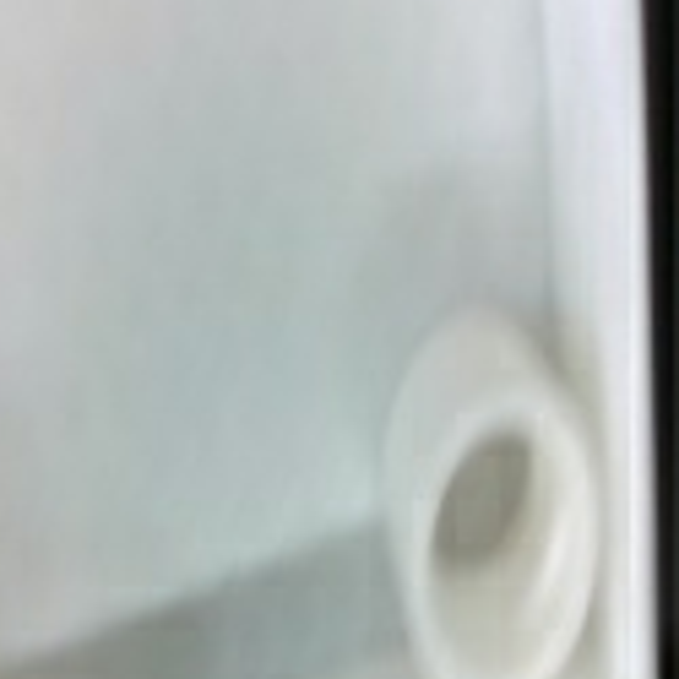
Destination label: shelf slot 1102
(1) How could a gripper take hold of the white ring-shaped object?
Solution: Gently, by its rim
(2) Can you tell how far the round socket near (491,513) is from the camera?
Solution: About 17.5 cm.
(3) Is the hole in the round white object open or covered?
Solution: Open
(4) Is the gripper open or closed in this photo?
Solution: Can't tell; no gripper is clearly visible
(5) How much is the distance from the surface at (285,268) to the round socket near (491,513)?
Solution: About 5.0 cm.
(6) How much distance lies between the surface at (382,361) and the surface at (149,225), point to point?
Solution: About 4.8 cm.
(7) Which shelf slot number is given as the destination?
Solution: 1102
